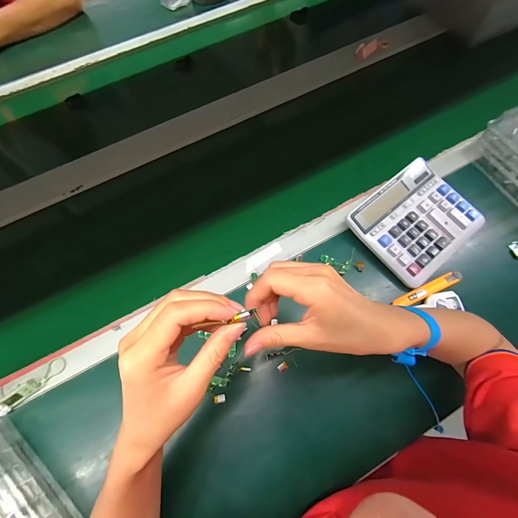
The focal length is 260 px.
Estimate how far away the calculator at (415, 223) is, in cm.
44.1
